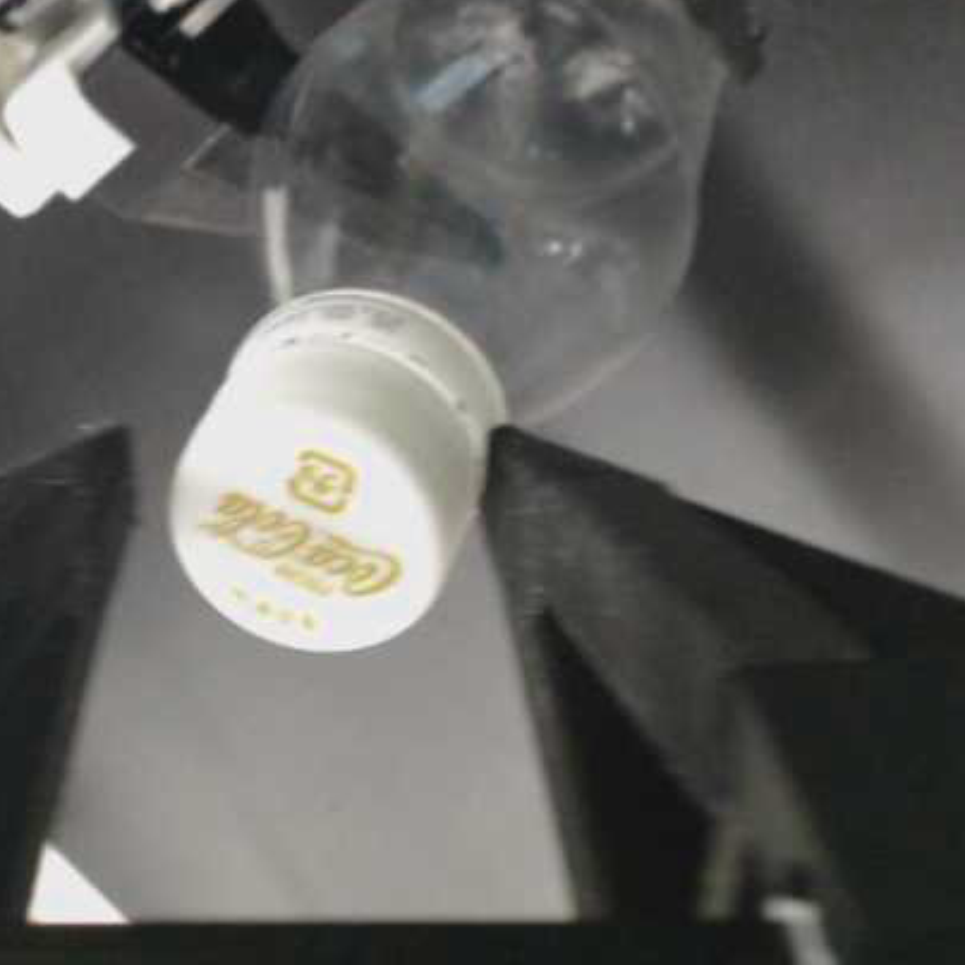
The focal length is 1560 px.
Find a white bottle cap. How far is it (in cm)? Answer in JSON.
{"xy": [329, 484], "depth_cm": 15.2}
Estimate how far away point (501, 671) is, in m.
0.410
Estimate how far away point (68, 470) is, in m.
0.136
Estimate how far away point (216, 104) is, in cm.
25.1
